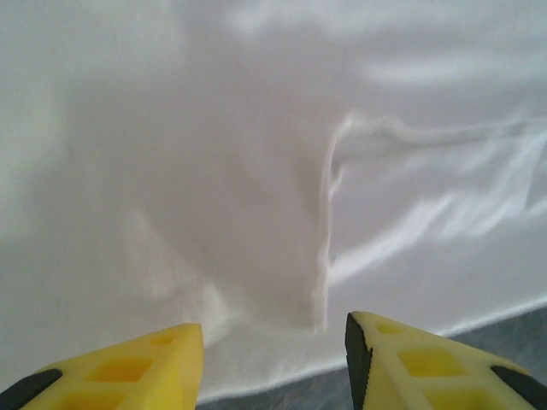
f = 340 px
> Using depth, how far is point 211,25 from point 338,250, in inches?
4.4 in.
> Need the farther of point 414,126 and point 211,25 from the camera.
Point 414,126.
> How far from the camera would you say point 285,177 is, in inches?
5.8 in.
> Please compute the straight-line distance between point 414,126 and point 470,233. Measure in inches.
2.8 in.
> Which is closest to the camera between point 470,233 and point 338,250?
Point 338,250.
